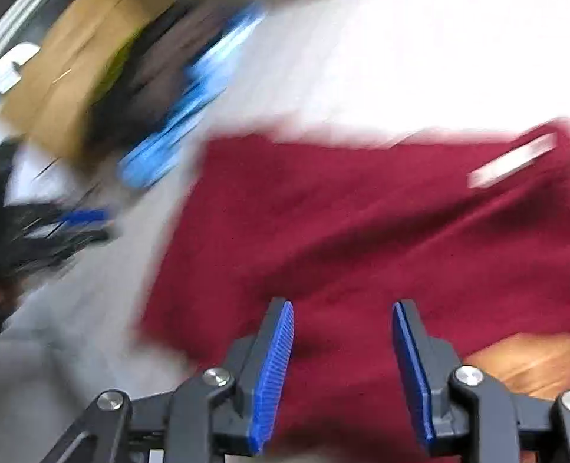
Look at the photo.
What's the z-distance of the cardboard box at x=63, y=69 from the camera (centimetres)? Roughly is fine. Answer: Close to 59 cm.
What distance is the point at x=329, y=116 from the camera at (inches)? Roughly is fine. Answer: About 11 in.
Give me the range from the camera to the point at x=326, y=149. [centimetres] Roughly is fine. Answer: I'd say 27 cm.
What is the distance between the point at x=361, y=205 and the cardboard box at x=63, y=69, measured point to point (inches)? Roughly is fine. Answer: Roughly 27 in.
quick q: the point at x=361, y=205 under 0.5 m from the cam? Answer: Yes
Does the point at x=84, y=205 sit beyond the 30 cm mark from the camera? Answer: Yes
